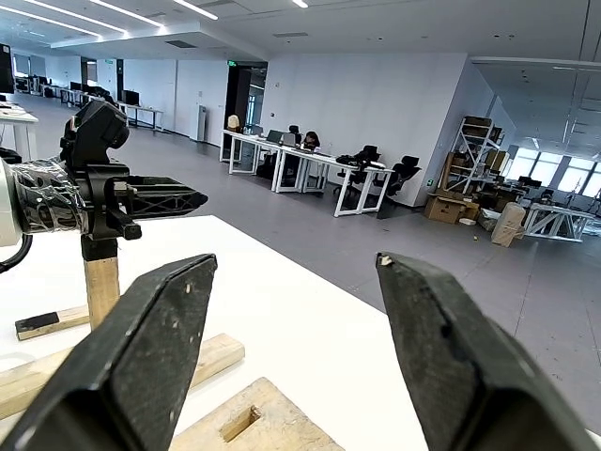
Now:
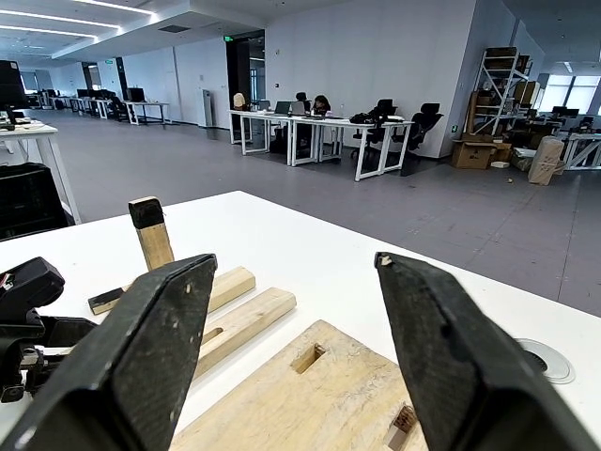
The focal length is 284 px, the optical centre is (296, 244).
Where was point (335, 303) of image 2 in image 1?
[284, 357]
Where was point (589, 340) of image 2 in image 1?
hidden
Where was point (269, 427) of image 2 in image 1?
out of view
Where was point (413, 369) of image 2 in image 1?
on the gripper
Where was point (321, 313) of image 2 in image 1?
[266, 369]
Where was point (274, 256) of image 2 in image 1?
[232, 295]
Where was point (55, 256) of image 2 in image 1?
out of view
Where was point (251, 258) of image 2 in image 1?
hidden
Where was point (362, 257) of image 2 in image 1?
[321, 307]
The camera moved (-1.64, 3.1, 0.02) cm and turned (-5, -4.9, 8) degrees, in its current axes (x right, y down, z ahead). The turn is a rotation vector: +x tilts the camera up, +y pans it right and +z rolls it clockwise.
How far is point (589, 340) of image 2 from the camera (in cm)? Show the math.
In image 1: hidden, so can't triangulate
Depth by eye ≈ 31.7 cm
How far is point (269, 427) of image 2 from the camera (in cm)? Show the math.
In image 1: out of view, so can't triangulate
Depth by eye ≈ 20.4 cm
